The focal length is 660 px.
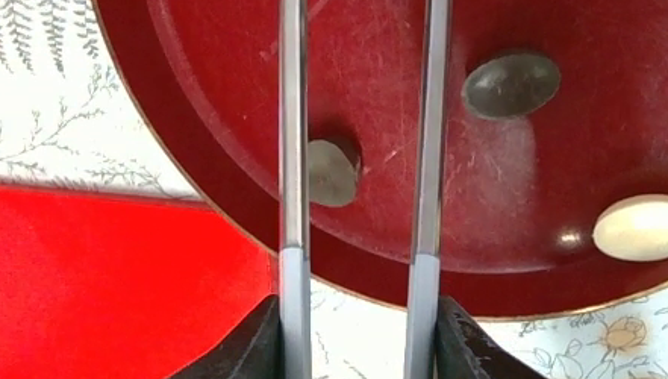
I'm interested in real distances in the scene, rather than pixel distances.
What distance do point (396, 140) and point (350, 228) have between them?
51mm

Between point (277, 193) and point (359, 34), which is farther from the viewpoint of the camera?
point (277, 193)

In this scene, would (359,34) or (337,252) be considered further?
(337,252)

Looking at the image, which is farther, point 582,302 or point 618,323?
point 618,323

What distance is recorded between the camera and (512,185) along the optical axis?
282 mm

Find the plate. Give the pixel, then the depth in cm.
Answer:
(593, 5), 24.4 cm

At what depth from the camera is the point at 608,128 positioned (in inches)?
10.22

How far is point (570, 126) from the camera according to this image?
26.4 cm

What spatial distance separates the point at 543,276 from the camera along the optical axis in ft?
0.952

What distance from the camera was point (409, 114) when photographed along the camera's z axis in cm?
28.3

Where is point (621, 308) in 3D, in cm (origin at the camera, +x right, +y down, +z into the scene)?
(13.3, 5.5, 29.3)

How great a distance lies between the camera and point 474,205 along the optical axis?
0.290m

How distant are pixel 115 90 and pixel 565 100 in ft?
0.688

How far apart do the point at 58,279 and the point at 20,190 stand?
0.191 feet

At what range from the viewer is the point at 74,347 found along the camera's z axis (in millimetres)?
410

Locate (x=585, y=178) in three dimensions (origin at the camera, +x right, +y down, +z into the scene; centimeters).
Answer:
(10.6, -0.5, 27.1)

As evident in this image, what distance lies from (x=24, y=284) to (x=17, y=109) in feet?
0.370

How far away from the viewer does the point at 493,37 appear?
259 mm
